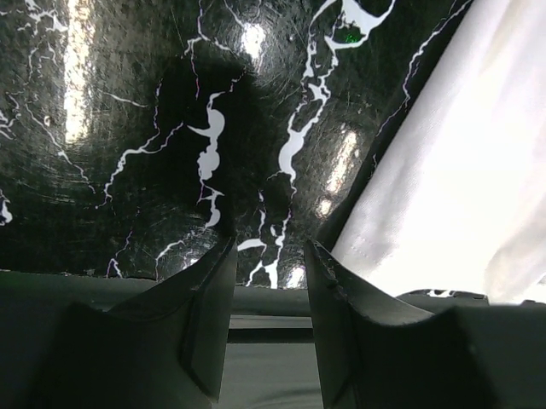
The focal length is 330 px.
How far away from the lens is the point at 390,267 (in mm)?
167

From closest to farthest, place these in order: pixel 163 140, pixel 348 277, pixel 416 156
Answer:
pixel 348 277 < pixel 163 140 < pixel 416 156

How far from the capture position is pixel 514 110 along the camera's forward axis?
0.156 meters

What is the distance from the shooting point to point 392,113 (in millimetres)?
142

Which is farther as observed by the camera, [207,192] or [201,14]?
[207,192]

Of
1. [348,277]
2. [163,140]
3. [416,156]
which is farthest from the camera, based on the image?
[416,156]

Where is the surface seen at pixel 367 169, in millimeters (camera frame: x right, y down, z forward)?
(43, -17, 153)

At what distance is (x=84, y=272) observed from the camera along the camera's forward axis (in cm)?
14.3

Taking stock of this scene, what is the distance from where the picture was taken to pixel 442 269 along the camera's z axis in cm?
19.8

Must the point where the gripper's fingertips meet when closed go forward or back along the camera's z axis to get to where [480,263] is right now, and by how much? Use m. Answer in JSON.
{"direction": "forward", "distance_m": 0.052}

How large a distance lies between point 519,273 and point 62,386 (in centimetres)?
22.7

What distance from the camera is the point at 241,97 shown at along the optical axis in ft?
0.402

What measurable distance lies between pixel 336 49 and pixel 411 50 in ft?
0.105

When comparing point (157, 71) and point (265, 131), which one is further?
point (265, 131)

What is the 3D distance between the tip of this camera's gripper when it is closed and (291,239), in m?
0.018

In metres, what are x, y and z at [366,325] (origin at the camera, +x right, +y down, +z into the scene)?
(0.016, 0.021, 0.058)

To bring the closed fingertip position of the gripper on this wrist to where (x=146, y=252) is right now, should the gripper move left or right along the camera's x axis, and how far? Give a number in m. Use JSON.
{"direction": "left", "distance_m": 0.055}

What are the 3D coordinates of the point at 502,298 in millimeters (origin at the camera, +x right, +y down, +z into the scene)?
(134, 54, 194)

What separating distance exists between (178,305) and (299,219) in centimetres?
9.0

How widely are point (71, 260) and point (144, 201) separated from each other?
42 millimetres

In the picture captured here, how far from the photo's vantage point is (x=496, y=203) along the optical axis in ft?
0.607

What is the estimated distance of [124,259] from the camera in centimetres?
14.5

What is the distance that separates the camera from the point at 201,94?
11.8 centimetres

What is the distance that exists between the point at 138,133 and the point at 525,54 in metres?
0.157

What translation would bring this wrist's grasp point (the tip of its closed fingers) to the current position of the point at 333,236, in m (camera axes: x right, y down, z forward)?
(0.032, -0.005, 0.020)

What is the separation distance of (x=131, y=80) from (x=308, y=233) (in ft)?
0.329
